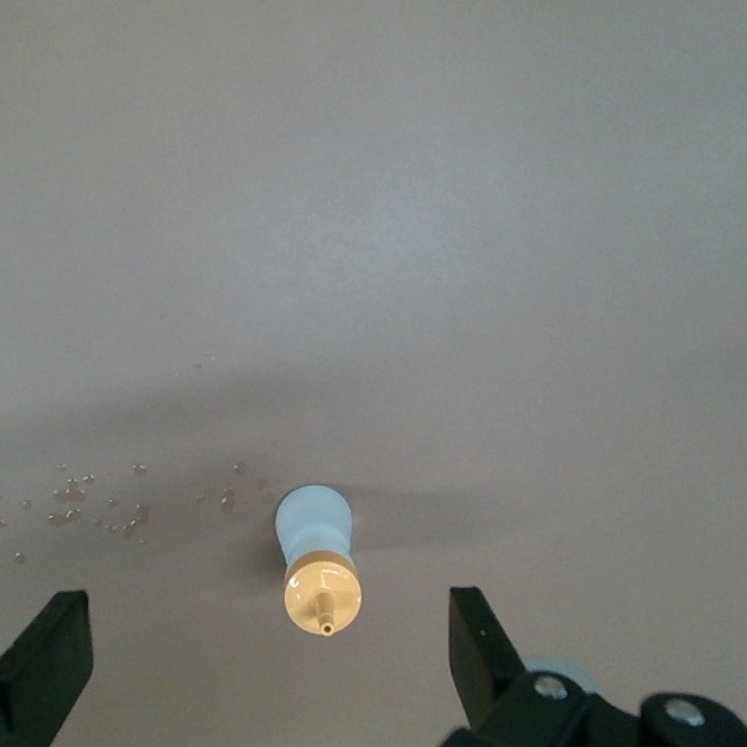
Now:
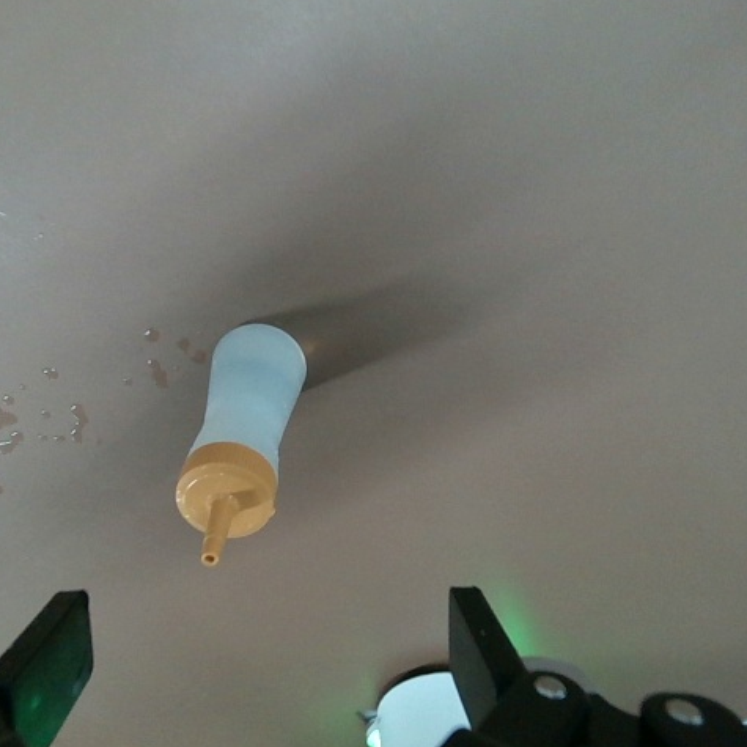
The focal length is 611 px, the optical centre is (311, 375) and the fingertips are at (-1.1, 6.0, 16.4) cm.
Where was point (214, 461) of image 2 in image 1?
[333, 561]
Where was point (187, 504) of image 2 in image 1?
[299, 588]
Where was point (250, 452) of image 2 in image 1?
[350, 565]
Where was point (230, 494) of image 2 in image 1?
[333, 591]
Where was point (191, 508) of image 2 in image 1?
[300, 592]
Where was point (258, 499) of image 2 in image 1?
[352, 603]
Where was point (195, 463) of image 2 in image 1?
[312, 560]
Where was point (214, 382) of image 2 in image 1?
[297, 516]
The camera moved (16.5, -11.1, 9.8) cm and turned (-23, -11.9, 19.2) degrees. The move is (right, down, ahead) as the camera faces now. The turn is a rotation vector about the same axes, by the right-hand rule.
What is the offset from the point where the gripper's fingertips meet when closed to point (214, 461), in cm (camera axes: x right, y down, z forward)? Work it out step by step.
Match in image 1: (333, 561)
Lens distortion: small
Without the rotation = (333, 561) rotated by (23, 11.9, -19.2) degrees = (479, 277)
Parallax in x = 479 - 214 = 265 px
Pixels from centre = 479 - 311 = 168 px
Depth = (focal length * move right - pixels from centre * move ahead) / parallax = (611 * 16.5 - 168 * 9.8) / 265 = (10081.5 - 1646.4) / 265 = 8435.1 / 265 = 31.8 cm
Right of the camera = (x - centre x) * depth / focal length = (214 - 311) * 31.8 / 611 = -5.0 cm
Down from the camera = (y - centre y) * depth / focal length = (461 - 375) * 31.8 / 611 = 4.5 cm
From the fingertips = (right, down, depth) - fingertips = (-5.0, 4.5, 31.8) - (-1.1, 6.0, 16.4) = (-3.9, -1.5, 15.4) cm
Between the fingers? no
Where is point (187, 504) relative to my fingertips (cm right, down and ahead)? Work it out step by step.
Match in image 1: (299, 588)
Lens distortion: small
Without the rotation = (299, 588) rotated by (23, 11.9, -19.2) degrees = (453, 311)
Parallax in x = 453 - 187 = 266 px
Pixels from centre = 453 - 311 = 142 px
Depth = (focal length * move right - pixels from centre * move ahead) / parallax = (611 * 16.5 - 142 * 9.8) / 266 = (10081.5 - 1391.6) / 266 = 8689.9 / 266 = 32.7 cm
Right of the camera = (x - centre x) * depth / focal length = (187 - 311) * 32.7 / 611 = -6.6 cm
Down from the camera = (y - centre y) * depth / focal length = (504 - 375) * 32.7 / 611 = 6.9 cm
From the fingertips = (right, down, depth) - fingertips = (-6.6, 6.9, 32.7) - (-1.1, 6.0, 16.4) = (-5.5, 0.9, 16.3) cm
Between the fingers? no
